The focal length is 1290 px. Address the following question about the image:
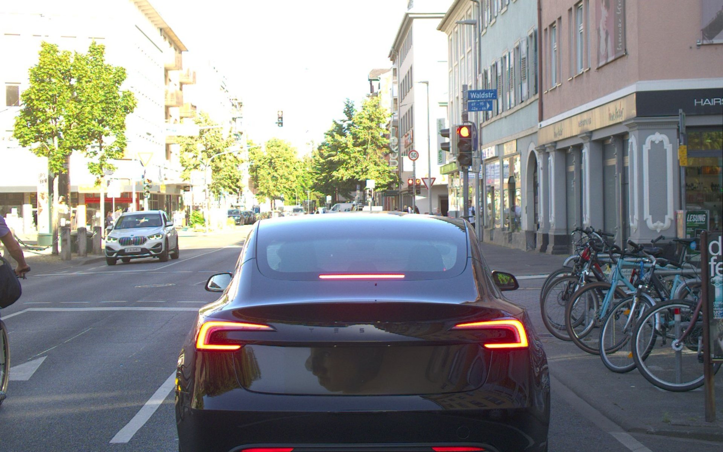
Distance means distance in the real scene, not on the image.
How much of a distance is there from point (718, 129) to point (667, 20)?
8.26 ft

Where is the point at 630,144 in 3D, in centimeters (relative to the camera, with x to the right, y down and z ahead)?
(634, -178, 3010)

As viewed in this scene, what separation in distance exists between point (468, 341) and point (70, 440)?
357 cm

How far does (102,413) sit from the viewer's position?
9442 millimetres

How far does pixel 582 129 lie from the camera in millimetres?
34552

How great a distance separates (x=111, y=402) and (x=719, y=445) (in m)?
4.59

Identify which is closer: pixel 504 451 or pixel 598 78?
pixel 504 451

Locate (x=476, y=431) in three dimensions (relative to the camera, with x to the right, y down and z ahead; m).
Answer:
(0.53, 0.93, 5.78)

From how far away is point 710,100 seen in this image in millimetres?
26763

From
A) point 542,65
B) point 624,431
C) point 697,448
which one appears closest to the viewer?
point 697,448

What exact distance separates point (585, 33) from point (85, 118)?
18.0 m

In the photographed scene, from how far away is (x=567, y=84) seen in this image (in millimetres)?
37964

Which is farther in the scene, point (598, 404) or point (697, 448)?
point (598, 404)

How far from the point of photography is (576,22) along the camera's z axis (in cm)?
3555

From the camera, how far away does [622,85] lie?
3011 centimetres

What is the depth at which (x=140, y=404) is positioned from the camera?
987 centimetres

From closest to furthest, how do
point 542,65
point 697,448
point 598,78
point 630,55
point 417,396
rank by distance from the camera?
point 417,396
point 697,448
point 630,55
point 598,78
point 542,65

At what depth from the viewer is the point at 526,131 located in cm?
4514

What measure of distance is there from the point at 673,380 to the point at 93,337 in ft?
23.7

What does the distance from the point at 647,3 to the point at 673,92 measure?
1.98m

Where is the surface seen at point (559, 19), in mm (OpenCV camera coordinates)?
(5952, -5991, 38455)

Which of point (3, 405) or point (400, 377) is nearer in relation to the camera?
point (400, 377)

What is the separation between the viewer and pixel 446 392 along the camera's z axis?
18.7ft
